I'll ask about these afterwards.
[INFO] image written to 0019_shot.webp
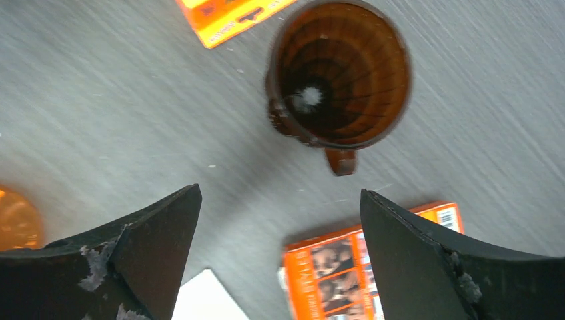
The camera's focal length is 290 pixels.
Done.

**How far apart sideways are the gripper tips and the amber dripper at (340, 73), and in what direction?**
52 mm to the right

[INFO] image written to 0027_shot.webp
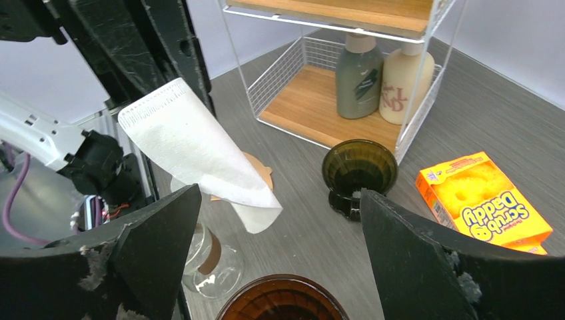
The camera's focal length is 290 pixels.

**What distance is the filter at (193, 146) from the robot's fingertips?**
48 mm

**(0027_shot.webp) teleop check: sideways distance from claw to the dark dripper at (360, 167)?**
124 mm to the right

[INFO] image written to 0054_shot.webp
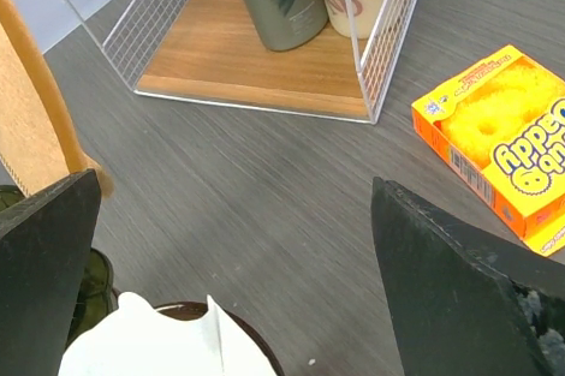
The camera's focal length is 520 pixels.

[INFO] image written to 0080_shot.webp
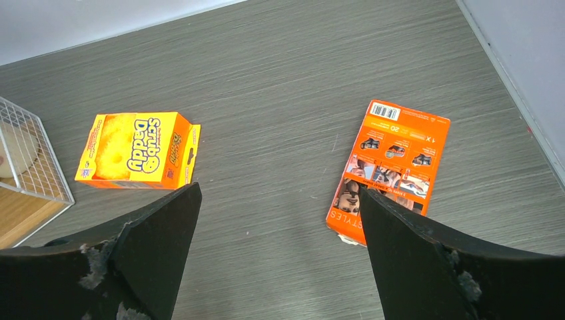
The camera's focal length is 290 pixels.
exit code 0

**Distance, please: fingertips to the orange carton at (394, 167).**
237 mm

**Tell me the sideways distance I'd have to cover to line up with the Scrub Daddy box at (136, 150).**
200 mm to the left

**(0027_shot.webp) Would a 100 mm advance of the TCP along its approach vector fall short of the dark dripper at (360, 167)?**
yes

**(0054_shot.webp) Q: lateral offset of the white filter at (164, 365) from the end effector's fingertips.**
28 mm to the left

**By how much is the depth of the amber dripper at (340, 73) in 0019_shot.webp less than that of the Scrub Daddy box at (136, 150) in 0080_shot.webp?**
140 mm

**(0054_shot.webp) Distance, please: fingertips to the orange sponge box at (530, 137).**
332 mm

